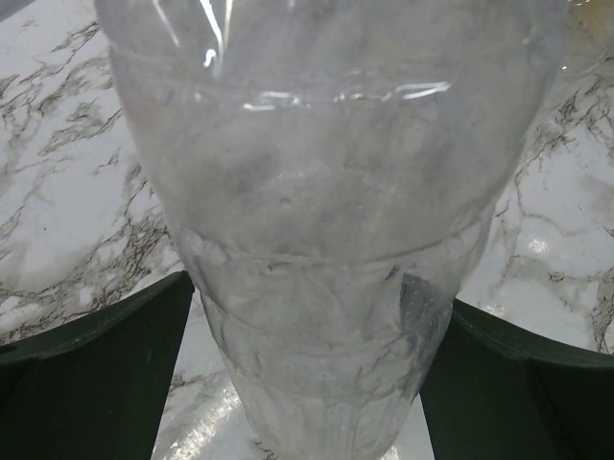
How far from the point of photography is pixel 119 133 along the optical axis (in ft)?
1.156

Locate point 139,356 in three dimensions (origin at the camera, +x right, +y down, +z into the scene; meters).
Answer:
(-0.048, 0.035, 0.106)

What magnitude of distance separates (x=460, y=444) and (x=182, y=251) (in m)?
0.278

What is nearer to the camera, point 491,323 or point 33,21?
point 491,323

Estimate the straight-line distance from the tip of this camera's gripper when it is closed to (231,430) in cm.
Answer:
18.4

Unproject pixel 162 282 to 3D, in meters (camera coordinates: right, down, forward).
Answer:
(-0.052, 0.017, 0.132)

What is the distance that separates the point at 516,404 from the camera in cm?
6.5

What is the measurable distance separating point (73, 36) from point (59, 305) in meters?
0.283

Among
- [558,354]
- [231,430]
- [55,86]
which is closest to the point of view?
[558,354]

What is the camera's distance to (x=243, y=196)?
32.0 cm

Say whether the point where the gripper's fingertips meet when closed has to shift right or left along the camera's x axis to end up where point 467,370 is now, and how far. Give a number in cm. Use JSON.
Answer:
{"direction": "right", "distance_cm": 4.3}

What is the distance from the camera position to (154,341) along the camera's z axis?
0.116 m

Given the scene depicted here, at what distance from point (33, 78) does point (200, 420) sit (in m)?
0.367

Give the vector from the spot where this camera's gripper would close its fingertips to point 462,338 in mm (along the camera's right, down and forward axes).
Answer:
(42, 6, -61)

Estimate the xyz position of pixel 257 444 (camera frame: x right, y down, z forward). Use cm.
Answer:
(-3.8, 15.2, 27.1)

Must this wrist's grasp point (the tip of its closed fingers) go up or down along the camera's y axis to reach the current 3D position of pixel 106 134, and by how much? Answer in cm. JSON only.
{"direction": "up", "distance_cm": 11.3}

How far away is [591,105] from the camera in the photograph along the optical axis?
1.197ft

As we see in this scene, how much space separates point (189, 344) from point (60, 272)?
0.127 metres

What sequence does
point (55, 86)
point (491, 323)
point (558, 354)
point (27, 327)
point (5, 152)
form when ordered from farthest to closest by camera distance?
point (55, 86), point (5, 152), point (27, 327), point (491, 323), point (558, 354)

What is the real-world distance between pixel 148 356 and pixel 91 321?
0.074 feet

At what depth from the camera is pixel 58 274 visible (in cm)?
30.9

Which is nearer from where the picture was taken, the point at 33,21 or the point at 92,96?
the point at 92,96

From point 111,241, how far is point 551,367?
13.14 inches

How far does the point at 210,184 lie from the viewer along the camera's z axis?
33.2 centimetres

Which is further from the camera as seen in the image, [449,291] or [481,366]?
[449,291]

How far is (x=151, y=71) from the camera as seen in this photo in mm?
383

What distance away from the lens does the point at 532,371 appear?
2.37 inches
